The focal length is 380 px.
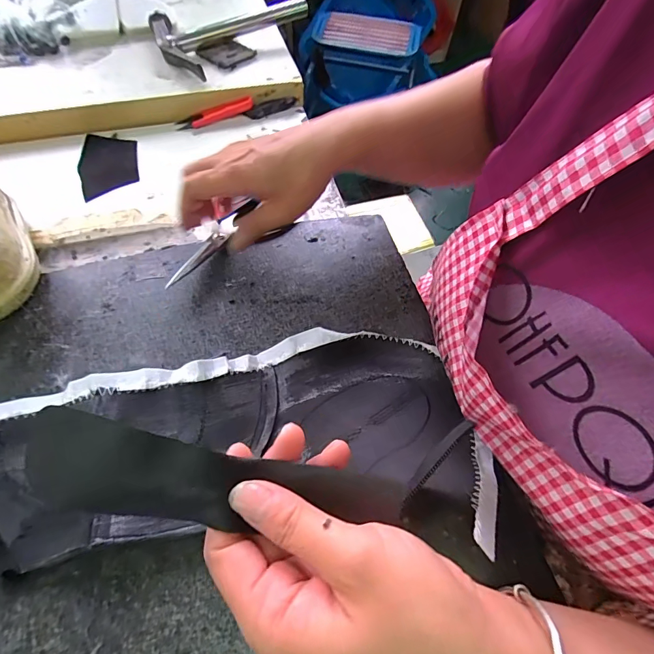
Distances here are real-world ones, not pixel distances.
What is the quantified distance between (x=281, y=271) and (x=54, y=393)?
8.52 inches

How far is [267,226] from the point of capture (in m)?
0.33

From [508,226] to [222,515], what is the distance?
0.705ft

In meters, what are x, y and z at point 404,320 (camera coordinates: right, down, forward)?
(0.072, -0.006, 0.358)

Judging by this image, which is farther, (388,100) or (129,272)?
(129,272)

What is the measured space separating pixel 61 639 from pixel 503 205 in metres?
0.37

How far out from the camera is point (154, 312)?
348 mm

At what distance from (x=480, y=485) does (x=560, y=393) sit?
80 millimetres

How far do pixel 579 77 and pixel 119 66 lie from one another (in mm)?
582

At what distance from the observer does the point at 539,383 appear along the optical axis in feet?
0.70

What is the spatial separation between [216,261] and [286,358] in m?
0.13

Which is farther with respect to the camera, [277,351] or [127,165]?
[127,165]

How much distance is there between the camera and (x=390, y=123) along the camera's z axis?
0.32m

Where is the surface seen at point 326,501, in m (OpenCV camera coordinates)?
(0.000, 0.081, 0.178)

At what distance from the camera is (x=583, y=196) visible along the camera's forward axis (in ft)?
0.60

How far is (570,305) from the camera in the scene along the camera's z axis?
0.655 feet

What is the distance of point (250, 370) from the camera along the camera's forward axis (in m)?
0.32

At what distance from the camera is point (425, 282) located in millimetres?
468

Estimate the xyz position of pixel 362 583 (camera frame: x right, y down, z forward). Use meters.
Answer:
(0.013, 0.095, 0.142)

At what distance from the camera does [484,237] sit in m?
0.24

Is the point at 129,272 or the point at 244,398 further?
the point at 129,272

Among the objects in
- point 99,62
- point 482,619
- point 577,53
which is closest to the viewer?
point 482,619

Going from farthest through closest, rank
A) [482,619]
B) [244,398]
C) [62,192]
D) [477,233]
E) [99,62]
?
1. [99,62]
2. [62,192]
3. [244,398]
4. [477,233]
5. [482,619]
